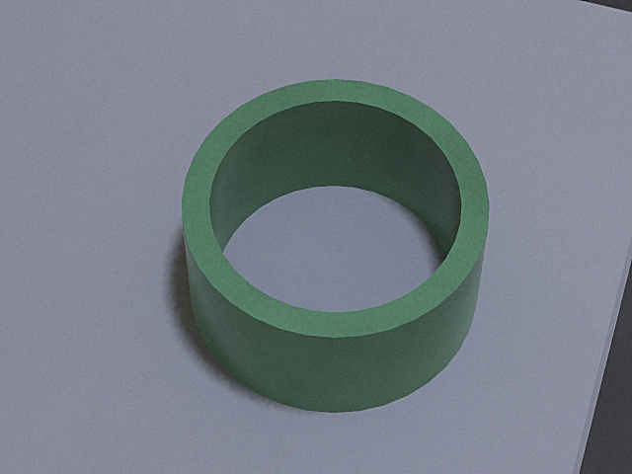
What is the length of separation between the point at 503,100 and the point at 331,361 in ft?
0.45

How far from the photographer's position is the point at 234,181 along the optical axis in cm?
59.5

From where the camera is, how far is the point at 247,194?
61.0 cm

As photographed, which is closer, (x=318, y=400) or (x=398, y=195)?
(x=318, y=400)

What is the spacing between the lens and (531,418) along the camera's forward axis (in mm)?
582

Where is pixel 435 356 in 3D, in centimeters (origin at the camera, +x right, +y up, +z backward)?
(3.7, -3.7, -57.8)

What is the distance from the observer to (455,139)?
58.0 centimetres

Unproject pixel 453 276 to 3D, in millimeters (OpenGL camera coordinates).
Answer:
(40, -12, -553)

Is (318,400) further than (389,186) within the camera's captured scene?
No

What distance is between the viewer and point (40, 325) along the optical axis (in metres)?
0.60

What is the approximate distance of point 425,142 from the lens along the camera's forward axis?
1.919 ft

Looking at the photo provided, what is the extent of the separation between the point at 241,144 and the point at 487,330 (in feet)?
0.32

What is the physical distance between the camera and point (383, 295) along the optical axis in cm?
60.6

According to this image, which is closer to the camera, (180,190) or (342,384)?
(342,384)

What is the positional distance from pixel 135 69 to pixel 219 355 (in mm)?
120

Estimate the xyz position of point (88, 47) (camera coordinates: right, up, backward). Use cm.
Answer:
(-8.0, 6.6, -65.8)

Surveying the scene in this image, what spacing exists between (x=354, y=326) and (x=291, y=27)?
0.514ft

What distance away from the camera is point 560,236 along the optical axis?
61.8 cm

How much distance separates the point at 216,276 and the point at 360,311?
0.04m

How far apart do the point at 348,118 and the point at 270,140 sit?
0.03m

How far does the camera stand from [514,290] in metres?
0.61
